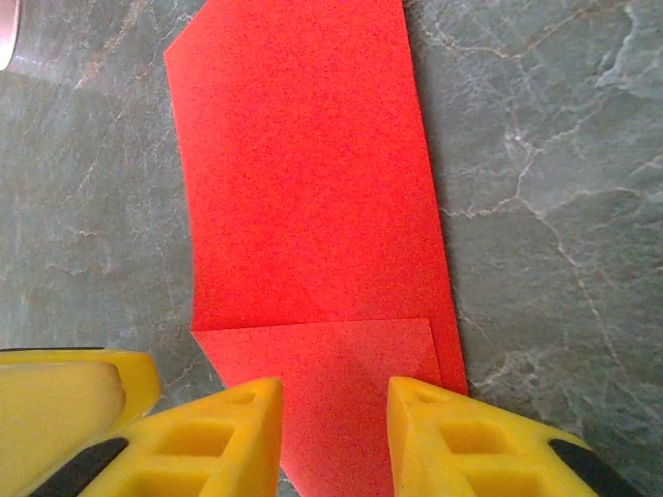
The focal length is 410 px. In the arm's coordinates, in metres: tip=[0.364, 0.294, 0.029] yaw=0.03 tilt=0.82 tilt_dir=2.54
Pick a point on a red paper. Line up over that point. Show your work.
Red paper: pixel (314, 207)
Spot straight below the gripper: (358, 388)
Gap right in the picture: about -0.014 m
Gap up in the picture: about 0.044 m
Picture right, in the arm's axes = (cos(yaw), sin(yaw)) = (cos(0.03), sin(0.03)) = (1.000, 0.030)
Picture up, in the arm's axes = (-sin(yaw), cos(yaw)) = (-0.030, 1.000)
Move = gap right * picture right + gap up * picture up = -0.014 * (1.000, 0.030) + 0.044 * (-0.030, 1.000) = (-0.015, 0.044) m
Goal = tip + move = (0.364, 0.294) + (-0.015, 0.044) = (0.349, 0.338) m
Length of the move = sqrt((-0.015)^2 + 0.044^2) = 0.046 m
Lined up already (within 0.02 m)? 0.046 >= 0.02, so no
